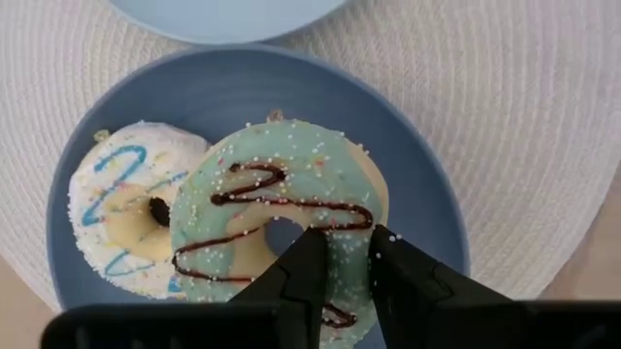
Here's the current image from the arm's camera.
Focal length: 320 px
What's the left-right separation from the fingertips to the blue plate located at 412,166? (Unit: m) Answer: From here, 0.033 meters right.
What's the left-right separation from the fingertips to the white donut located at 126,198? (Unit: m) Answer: From here, 0.093 meters left.
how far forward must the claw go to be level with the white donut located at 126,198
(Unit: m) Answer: Approx. 0.030 meters.
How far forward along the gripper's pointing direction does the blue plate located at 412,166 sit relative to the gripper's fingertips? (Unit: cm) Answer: About 3.4 centimeters, forward only.
